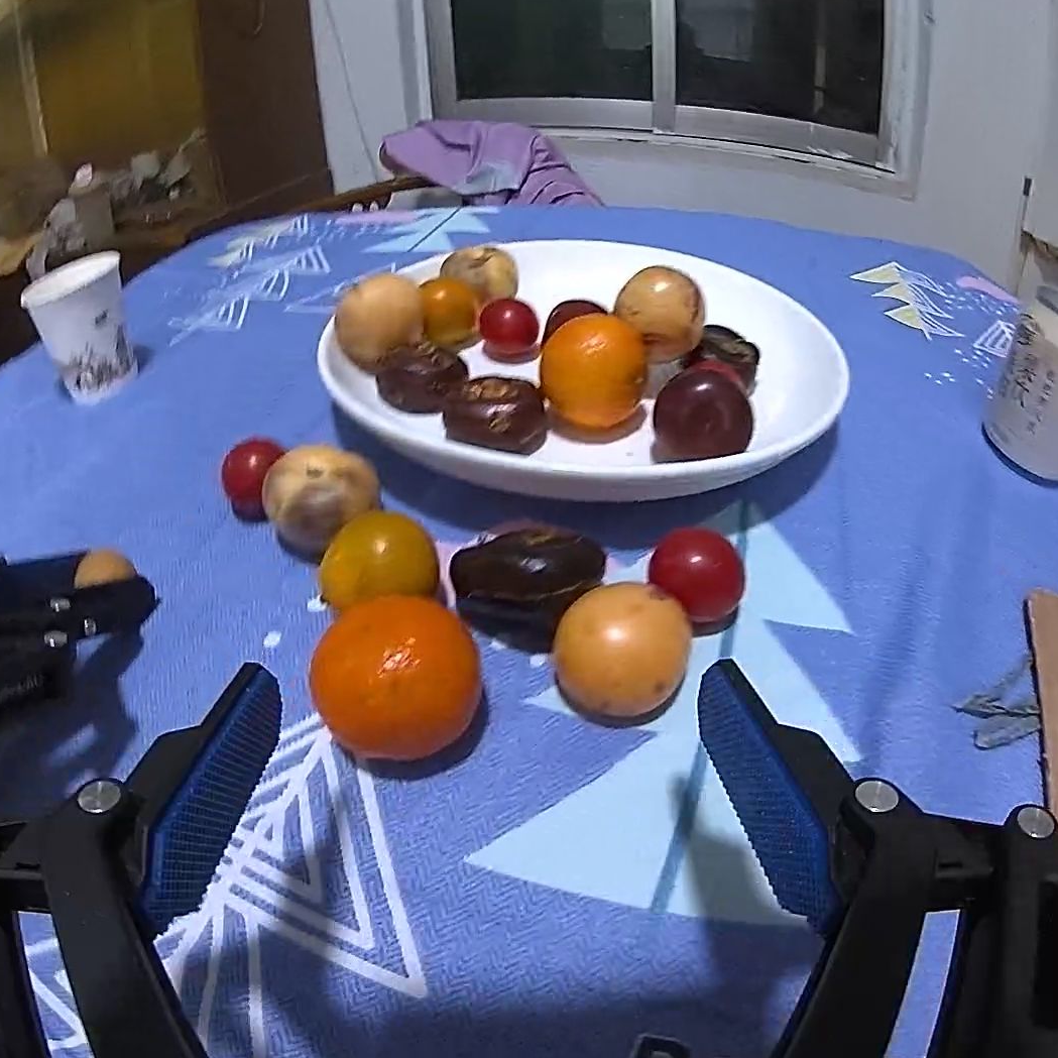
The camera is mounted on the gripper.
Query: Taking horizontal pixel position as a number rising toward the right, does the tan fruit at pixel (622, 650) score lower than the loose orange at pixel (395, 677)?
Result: no
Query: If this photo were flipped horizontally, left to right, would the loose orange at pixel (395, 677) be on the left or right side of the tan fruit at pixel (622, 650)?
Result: right
